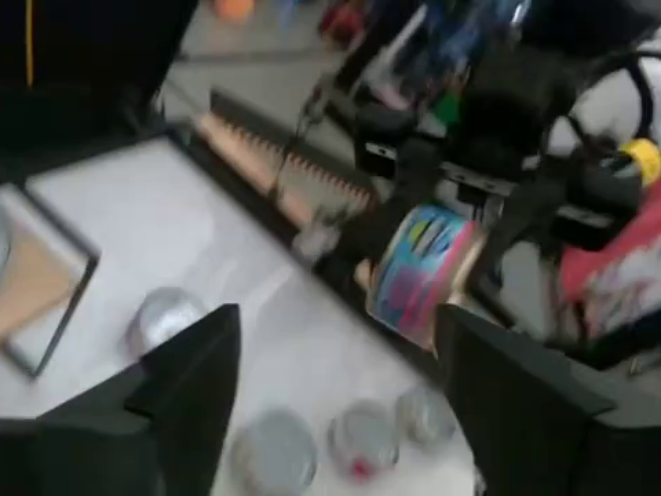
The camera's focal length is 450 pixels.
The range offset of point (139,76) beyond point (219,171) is 91.6 cm.
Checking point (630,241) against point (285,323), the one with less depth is point (285,323).
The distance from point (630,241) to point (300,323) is 437.8 cm.
